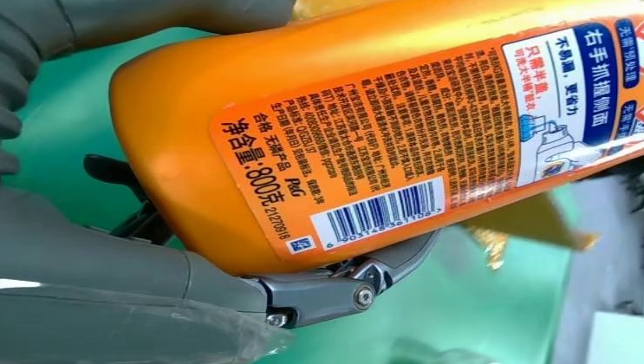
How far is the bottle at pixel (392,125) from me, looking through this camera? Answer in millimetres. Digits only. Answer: 109
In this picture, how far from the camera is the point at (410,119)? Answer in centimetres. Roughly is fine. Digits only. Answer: 11
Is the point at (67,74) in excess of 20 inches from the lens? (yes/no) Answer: No
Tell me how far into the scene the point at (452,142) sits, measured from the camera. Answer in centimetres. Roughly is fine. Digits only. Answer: 11
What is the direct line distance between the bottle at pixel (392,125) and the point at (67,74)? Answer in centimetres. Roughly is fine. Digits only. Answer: 23
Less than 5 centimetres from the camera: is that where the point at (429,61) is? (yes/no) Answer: No
